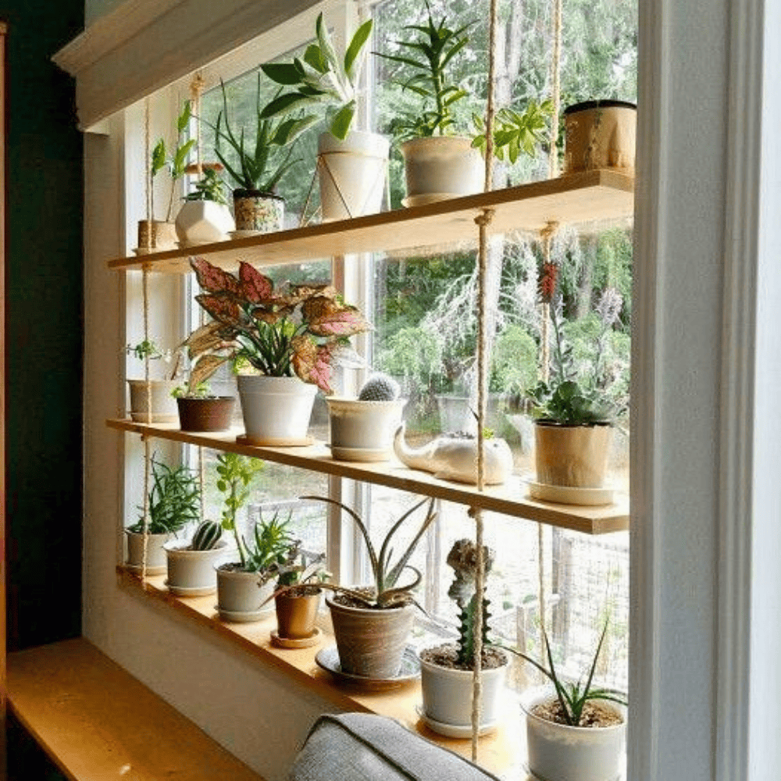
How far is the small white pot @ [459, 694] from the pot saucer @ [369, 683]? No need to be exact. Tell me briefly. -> Best guess: 0.2m.
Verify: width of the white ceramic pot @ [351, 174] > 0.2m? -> no
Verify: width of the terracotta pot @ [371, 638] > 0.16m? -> no
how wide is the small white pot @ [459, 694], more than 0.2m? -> no
